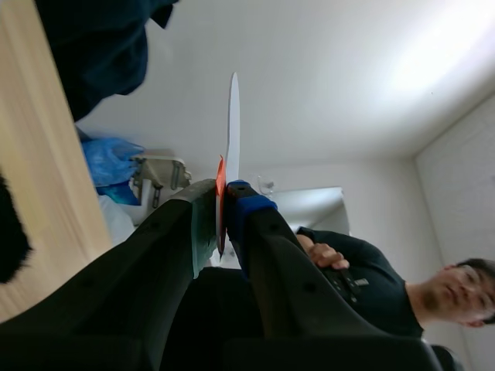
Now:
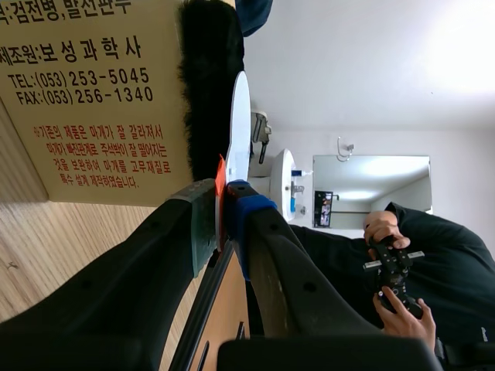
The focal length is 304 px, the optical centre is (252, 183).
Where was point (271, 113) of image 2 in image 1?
[187, 158]
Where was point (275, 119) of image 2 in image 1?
[192, 164]
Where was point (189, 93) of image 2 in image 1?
moved
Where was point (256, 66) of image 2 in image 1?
[166, 116]
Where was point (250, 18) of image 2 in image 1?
[124, 79]
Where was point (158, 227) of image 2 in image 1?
on the gripper
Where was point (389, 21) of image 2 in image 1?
[282, 71]
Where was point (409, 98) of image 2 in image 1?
[314, 136]
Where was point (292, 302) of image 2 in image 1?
on the gripper
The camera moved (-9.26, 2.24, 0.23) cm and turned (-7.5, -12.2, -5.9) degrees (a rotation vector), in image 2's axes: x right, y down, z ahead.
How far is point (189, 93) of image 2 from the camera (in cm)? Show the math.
Same point in image 1: it moved, so can't triangulate
Estimated depth ≈ 12.6 cm
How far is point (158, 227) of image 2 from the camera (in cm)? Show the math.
Same point in image 1: it moves with the camera, so can't triangulate
Estimated depth ≈ 8.6 cm
